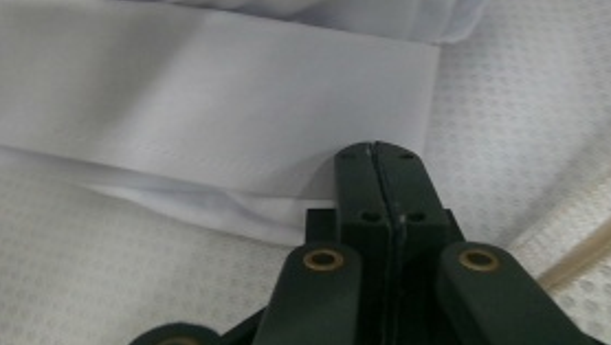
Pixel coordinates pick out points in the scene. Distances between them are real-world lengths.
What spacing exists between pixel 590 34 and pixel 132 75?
0.401 ft

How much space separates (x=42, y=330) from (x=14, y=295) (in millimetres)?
15

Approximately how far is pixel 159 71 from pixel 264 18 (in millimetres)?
26

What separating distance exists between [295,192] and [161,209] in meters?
0.034

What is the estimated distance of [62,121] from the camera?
11.1 centimetres

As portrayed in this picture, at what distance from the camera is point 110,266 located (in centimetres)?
11.9

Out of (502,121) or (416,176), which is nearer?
(416,176)

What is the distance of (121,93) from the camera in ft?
0.349

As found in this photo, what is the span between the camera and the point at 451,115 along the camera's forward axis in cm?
12.8

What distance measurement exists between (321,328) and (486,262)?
2.6 centimetres

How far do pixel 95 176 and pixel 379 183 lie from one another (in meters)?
0.075

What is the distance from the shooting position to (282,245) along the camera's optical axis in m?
0.108

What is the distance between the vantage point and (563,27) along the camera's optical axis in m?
0.134

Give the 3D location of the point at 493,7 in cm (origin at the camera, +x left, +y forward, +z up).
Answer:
(-5.8, 14.2, 5.0)

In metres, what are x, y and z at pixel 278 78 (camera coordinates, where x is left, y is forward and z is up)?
(0.006, 0.100, 0.020)

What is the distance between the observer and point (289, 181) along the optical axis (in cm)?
10.4

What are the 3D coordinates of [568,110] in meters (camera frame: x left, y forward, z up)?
(-0.068, 0.119, 0.016)

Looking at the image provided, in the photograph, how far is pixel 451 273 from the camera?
6.1cm

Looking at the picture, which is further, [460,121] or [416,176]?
[460,121]

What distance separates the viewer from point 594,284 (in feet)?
0.323
